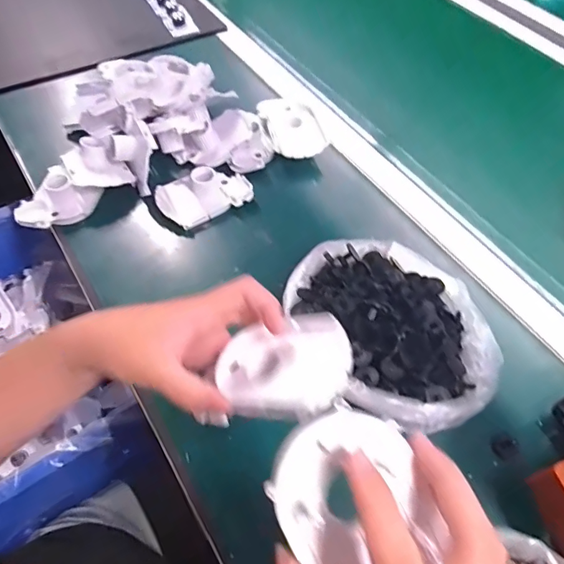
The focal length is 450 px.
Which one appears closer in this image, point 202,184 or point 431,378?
point 431,378

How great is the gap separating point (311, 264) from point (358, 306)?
0.232 ft

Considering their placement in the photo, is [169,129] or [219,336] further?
[169,129]

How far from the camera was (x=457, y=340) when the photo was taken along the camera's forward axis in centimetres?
40.9

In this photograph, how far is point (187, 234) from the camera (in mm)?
501

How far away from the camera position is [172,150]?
21.34 inches

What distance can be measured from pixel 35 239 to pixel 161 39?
1.211ft

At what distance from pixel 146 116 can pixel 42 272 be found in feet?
1.052

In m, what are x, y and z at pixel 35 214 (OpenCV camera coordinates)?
(-0.264, -0.073, 0.489)

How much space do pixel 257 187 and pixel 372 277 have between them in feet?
0.769

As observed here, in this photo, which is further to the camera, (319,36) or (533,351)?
(319,36)

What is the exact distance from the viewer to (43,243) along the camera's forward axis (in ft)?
2.428

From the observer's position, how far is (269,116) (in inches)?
22.78

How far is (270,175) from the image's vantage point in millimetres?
566

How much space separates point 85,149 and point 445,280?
16.58 inches

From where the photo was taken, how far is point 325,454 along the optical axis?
0.191 meters

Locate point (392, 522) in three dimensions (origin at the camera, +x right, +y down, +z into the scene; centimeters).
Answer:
(4.1, 8.8, 16.4)

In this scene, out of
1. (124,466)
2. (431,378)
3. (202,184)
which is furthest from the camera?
(124,466)

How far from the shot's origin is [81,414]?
526 millimetres

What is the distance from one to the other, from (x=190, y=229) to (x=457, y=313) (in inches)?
11.45

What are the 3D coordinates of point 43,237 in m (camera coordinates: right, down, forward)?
(-0.384, -0.071, 0.735)

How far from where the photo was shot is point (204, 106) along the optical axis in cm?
55.3

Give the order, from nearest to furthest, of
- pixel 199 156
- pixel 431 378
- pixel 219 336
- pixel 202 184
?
pixel 219 336, pixel 431 378, pixel 202 184, pixel 199 156
